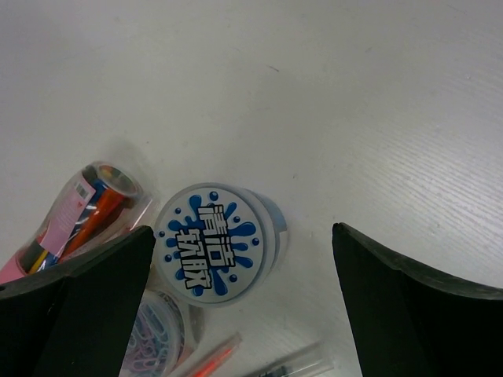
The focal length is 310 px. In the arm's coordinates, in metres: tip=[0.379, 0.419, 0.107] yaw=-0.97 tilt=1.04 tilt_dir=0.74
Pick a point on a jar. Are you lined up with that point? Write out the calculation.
Jar: pixel (242, 236)
Going straight down, the gripper lands at: (244, 231)
Gap right in the picture: about -0.001 m
Gap up in the picture: about -0.003 m
Picture right, in the arm's axes = (cos(yaw), sin(yaw)) = (cos(-0.97), sin(-0.97)) = (0.565, -0.825)
Picture up, in the arm's axes = (-sin(yaw), cos(yaw)) = (0.825, 0.565)
Move = gap right * picture right + gap up * picture up = -0.001 * (0.565, -0.825) + (-0.003) * (0.825, 0.565) = (-0.003, -0.001) m
Goal = tip + move = (0.379, 0.419) + (-0.003, -0.001) = (0.376, 0.418) m
Distance to move = sqrt((-0.003)^2 + (-0.001)^2) = 0.003 m
Lined up (within 0.02 m)? 0.003 < 0.02, so yes
